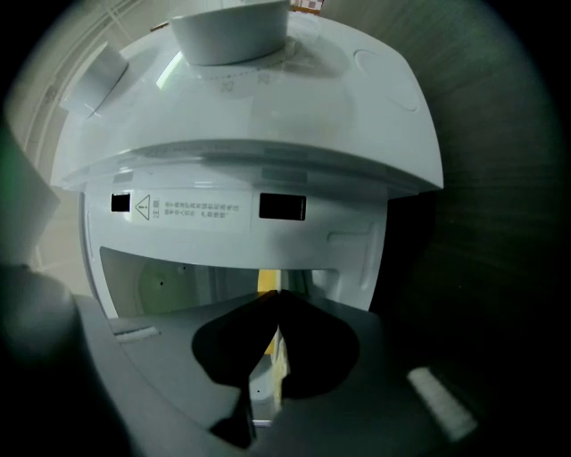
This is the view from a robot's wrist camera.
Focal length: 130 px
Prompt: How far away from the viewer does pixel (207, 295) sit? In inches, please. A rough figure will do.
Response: 10 inches, roughly.

